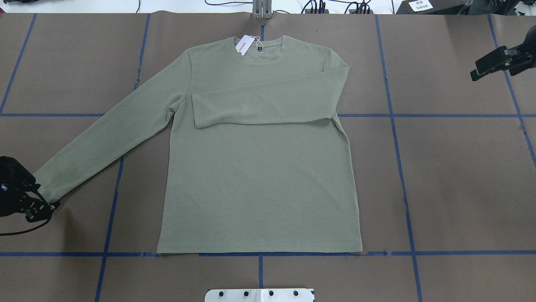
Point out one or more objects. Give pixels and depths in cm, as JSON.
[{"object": "white hang tag", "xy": [245, 42], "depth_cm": 98.4}, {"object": "white base plate", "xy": [264, 294], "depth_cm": 70.4}, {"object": "aluminium frame post", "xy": [262, 9], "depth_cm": 99.0}]
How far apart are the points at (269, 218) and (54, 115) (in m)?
0.72
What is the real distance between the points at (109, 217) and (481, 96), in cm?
116.9
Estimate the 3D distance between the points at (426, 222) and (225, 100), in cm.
66.9
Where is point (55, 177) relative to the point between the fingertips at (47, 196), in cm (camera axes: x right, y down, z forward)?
-0.8, -4.7, 3.9
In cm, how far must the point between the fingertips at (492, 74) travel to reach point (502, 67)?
7.6
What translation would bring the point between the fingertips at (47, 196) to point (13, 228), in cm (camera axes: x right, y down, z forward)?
-7.8, 8.1, -1.6
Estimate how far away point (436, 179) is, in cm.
83.2
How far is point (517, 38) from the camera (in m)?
1.02
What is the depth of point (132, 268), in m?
0.74
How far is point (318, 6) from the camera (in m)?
1.13
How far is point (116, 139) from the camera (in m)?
0.86
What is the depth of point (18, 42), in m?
0.98
